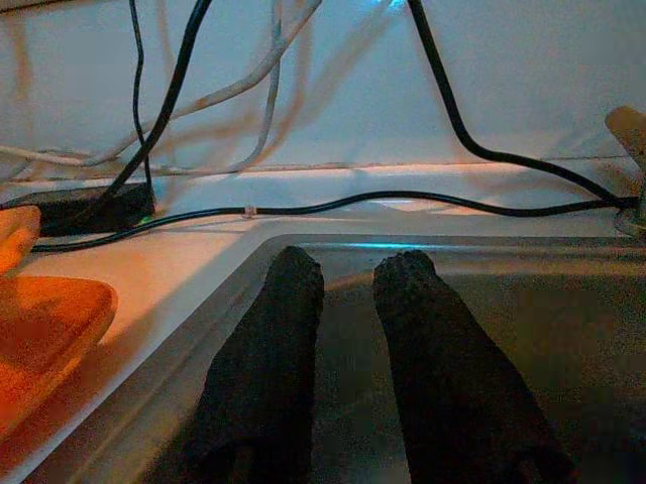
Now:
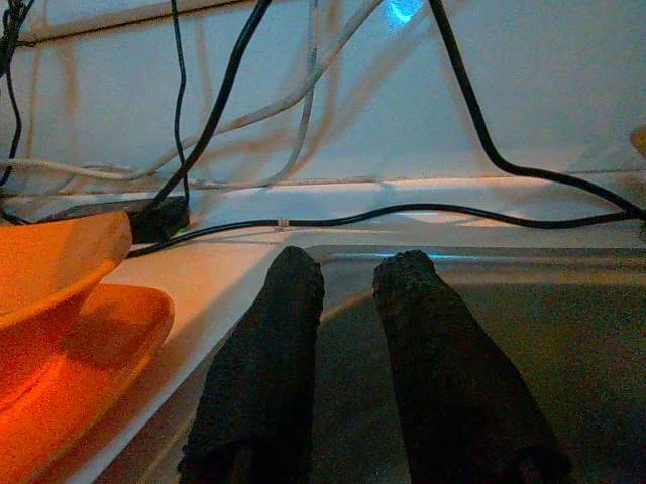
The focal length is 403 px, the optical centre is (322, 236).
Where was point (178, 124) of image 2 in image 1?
[137, 106]
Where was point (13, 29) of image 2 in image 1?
out of view
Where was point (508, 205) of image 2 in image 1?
[483, 192]
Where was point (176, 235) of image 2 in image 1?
[139, 223]
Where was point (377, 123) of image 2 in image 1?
[348, 106]
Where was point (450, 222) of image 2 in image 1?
[426, 210]
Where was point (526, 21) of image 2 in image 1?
out of view
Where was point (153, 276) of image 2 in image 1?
[110, 268]
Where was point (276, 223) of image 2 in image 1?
[243, 211]
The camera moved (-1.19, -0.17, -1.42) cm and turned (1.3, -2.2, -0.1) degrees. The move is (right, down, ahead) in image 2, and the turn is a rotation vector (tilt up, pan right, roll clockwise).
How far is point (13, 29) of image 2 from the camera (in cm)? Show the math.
Match in image 1: out of view, so can't triangulate
Depth by eye ≈ 38.1 cm
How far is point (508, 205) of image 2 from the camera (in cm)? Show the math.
Match in image 1: (483, 192)
Lens distortion: small
Corrected for the turn = (483, 192) rotated by (-1.3, 2.2, 0.1) degrees = (501, 201)
Shift in x = 501 − 508 = -7 px, too small to triangulate
Depth by eye ≈ 31.1 cm
